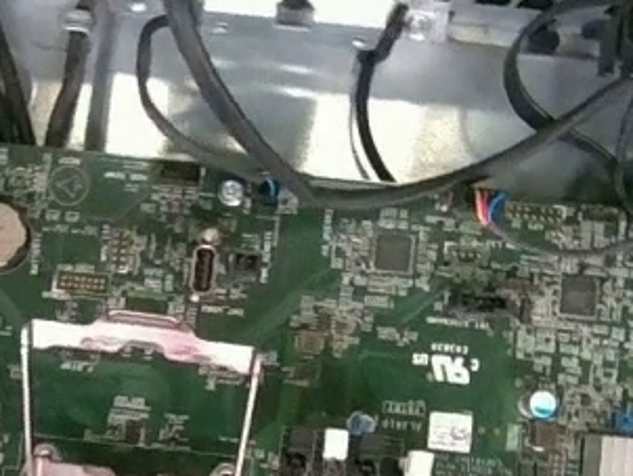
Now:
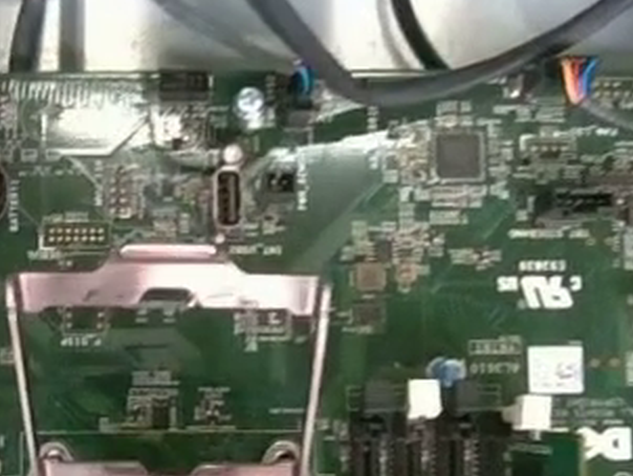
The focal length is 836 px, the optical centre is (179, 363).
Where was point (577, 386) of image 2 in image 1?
[465, 447]
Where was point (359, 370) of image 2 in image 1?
[293, 414]
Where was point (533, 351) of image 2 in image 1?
[434, 414]
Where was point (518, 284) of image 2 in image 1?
[429, 360]
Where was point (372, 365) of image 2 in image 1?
[303, 412]
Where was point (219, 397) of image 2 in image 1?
[180, 423]
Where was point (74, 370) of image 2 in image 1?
[68, 388]
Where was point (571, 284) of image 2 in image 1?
[470, 365]
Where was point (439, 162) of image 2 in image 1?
[376, 256]
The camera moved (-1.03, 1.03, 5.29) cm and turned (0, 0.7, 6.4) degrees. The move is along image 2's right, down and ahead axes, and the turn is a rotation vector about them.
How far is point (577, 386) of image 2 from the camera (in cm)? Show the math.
Same point in image 1: (465, 447)
Lens distortion: small
Corrected for the turn = (465, 447) rotated by (0, -0.7, -6.4) degrees = (461, 415)
Disparity in x = 461 - 577 = -116 px
Pixels from centre = 461 - 179 = 282 px
Depth = (focal length · move right - pixels from centre · move ahead) / disparity = (836 · (-1.03) - 282 · 5.29) / (-116) = (-861.08 - 1491.78) / (-116) = -2352.86 / (-116) = 20.3 cm
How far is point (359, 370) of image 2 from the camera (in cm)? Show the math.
Same point in image 1: (293, 414)
Lens distortion: small
Corrected for the turn = (293, 414) rotated by (0, -0.7, -6.4) degrees = (288, 401)
Disparity in x = 288 - 359 = -71 px
Pixels from centre = 288 - 179 = 109 px
Depth = (focal length · move right - pixels from centre · move ahead) / disparity = (836 · (-1.03) - 109 · 5.29) / (-71) = (-861.08 - 576.61) / (-71) = -1437.69 / (-71) = 20.2 cm
